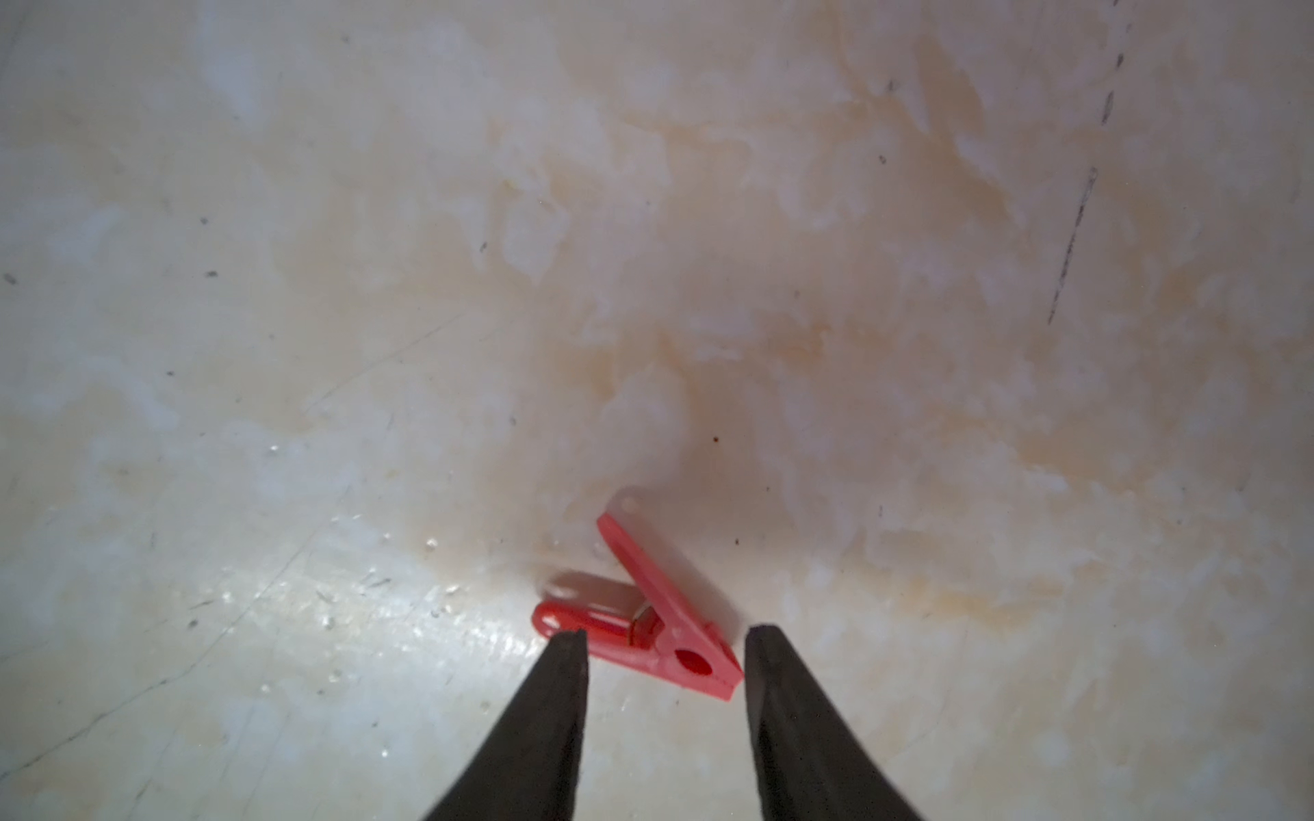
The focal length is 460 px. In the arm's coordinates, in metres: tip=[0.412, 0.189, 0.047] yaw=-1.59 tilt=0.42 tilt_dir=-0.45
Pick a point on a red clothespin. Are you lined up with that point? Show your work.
Red clothespin: at (668, 642)
Spot straight below the gripper: (662, 610)
Offset right in the image ≈ 0.001 m
Offset up in the image ≈ -0.009 m
Image right, in the arm's axes = (cos(yaw), sin(yaw)) = (cos(-1.59), sin(-1.59)) = (-0.019, -1.000)
Image up, in the arm's axes = (-sin(yaw), cos(yaw)) = (1.000, -0.019)
Move = offset right * image right + offset up * image up = 0.001 * (-0.019, -1.000) + (-0.009) * (1.000, -0.019) = (-0.009, -0.001) m
New position = tip + move = (0.412, 0.189) + (-0.009, -0.001) = (0.403, 0.188) m
Distance to move = sqrt((-0.009)^2 + (-0.001)^2) = 0.009 m
Lined up (within 0.02 m)? 0.009 < 0.02, so yes
